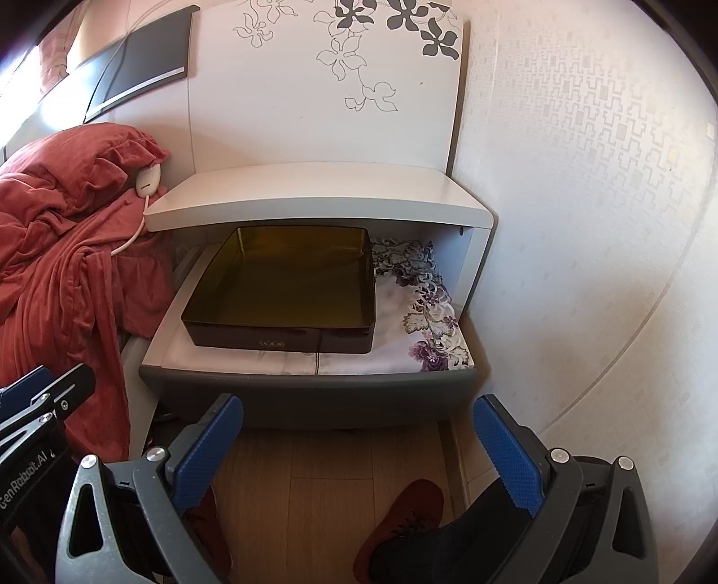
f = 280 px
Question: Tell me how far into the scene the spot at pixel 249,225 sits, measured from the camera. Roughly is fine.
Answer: roughly 0.54 m

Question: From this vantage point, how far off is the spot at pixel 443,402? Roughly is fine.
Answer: roughly 0.40 m

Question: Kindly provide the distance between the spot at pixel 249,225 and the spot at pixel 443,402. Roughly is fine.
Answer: roughly 0.51 m

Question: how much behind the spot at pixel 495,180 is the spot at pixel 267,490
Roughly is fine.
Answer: roughly 0.07 m

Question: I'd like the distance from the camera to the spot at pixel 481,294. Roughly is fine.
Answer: roughly 0.43 m

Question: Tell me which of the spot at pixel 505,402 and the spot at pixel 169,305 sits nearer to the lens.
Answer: the spot at pixel 505,402

